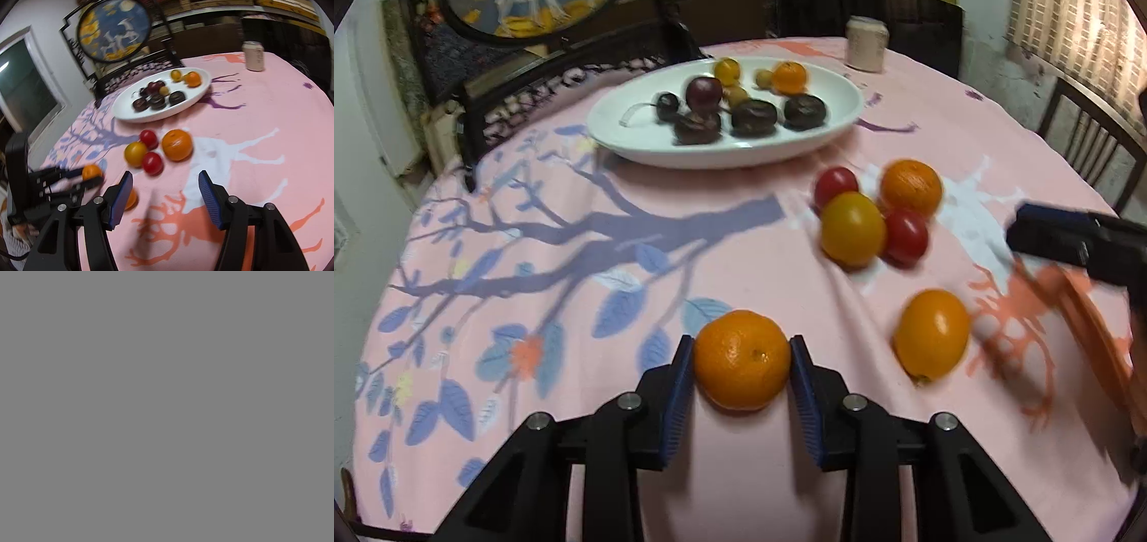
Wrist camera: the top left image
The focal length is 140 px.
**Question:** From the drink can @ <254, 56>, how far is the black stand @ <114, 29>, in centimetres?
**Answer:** about 49.0cm

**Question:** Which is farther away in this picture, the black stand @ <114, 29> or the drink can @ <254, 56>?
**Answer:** the black stand

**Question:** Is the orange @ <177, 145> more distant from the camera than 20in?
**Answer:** no

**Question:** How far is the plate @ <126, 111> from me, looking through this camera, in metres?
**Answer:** about 0.336m

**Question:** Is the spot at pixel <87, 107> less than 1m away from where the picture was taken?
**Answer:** yes

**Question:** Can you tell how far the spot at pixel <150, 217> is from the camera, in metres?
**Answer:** about 0.140m

